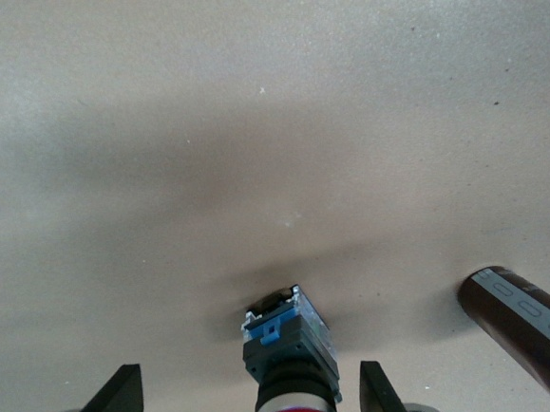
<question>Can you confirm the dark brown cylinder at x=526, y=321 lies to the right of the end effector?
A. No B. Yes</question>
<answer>B.</answer>
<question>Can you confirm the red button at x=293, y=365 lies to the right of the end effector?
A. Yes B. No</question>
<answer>A.</answer>
